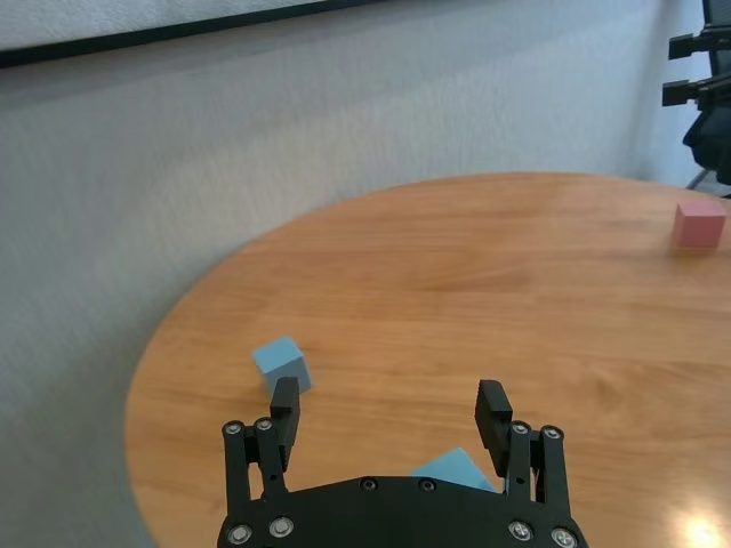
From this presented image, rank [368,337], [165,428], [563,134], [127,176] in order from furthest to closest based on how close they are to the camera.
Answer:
[563,134], [127,176], [368,337], [165,428]

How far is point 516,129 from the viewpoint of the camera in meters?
0.951

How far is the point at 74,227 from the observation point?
44.4cm

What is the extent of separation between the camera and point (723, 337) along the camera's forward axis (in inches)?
11.66

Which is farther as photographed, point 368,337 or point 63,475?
point 63,475

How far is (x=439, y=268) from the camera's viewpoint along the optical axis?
0.439 metres

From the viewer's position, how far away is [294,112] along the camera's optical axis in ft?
1.901

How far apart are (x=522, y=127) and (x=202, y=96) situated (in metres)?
0.717

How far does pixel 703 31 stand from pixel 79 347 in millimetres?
686

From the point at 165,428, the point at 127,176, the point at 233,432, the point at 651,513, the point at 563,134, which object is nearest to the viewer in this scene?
the point at 233,432

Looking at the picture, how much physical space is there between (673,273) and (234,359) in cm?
36.8

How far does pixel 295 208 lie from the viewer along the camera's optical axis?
61.9 cm

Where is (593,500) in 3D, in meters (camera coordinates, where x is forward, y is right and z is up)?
(0.219, 0.115, -0.110)

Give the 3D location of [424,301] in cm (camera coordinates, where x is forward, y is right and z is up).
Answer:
(39.4, 5.6, -2.0)

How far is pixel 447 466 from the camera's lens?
214 millimetres

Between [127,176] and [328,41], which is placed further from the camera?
[328,41]

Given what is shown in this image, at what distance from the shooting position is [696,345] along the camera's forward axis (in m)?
0.294

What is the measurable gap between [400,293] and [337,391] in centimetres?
12.7

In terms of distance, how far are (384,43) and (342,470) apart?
0.602 meters

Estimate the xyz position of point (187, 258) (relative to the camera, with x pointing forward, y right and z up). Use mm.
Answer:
(532, -205, 24)

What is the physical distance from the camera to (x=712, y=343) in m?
0.294

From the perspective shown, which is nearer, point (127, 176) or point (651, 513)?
point (651, 513)

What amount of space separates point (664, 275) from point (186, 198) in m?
0.481
